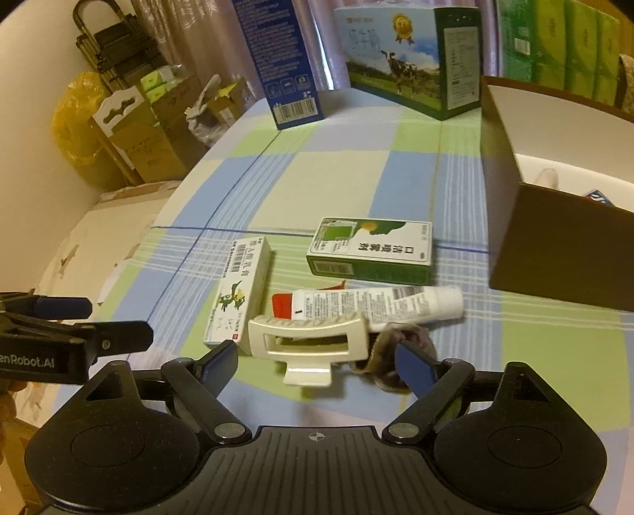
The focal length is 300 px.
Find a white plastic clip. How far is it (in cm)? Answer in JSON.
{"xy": [274, 338], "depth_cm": 21.5}
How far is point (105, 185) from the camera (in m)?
1.222
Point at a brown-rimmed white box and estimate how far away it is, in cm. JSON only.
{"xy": [555, 244], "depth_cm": 16.4}
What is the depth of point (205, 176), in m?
0.469
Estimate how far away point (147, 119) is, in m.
0.872
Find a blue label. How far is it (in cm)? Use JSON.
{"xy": [269, 22], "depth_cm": 33.4}
